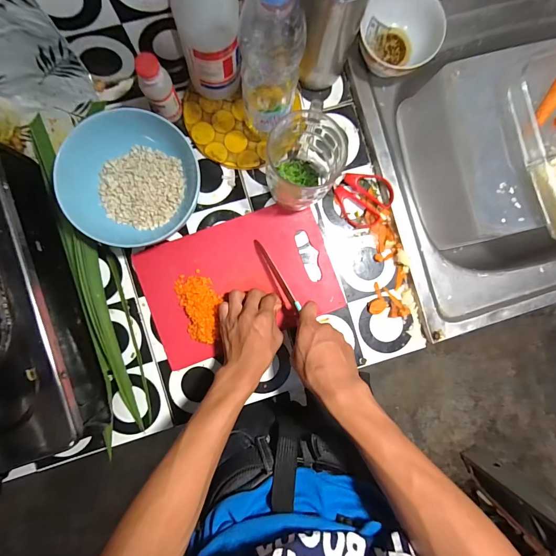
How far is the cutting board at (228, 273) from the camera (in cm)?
47.8
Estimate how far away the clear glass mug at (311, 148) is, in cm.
44.7
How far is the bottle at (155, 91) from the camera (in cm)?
42.1
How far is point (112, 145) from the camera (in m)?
0.397
